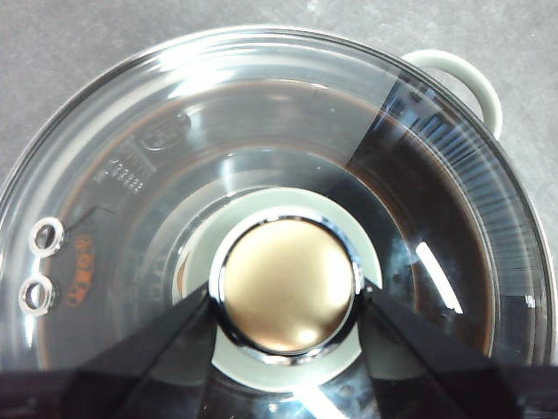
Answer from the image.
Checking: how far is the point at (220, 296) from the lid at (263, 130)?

Roughly 8.2 centimetres in a straight line.

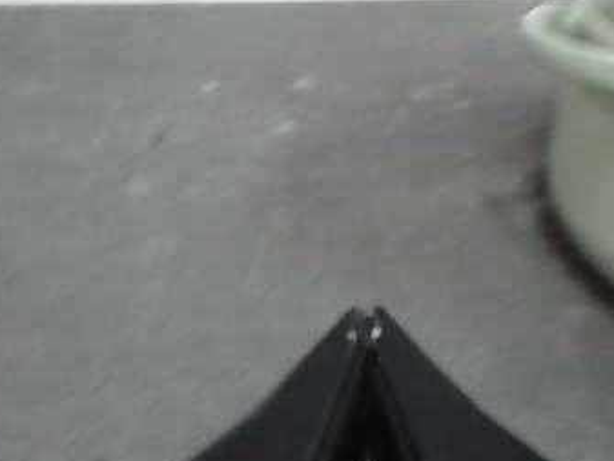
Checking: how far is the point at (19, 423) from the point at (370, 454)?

Roughly 21.8 centimetres in a straight line.

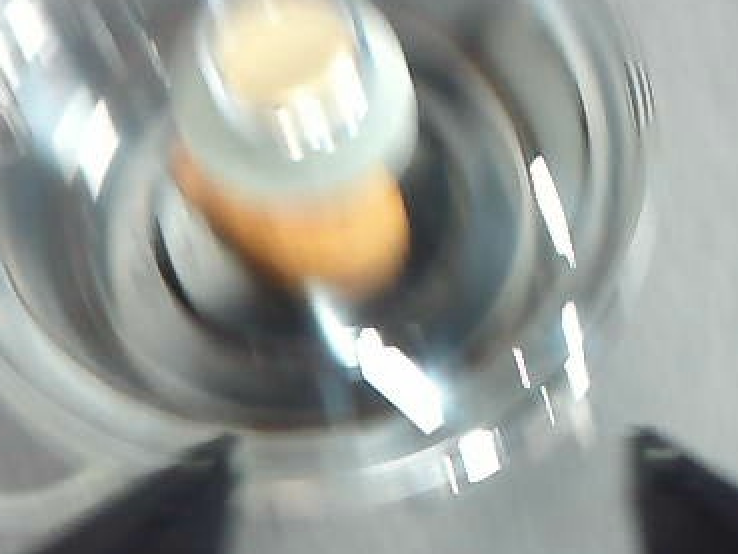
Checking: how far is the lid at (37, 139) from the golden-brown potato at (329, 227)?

Roughly 11.5 centimetres in a straight line.

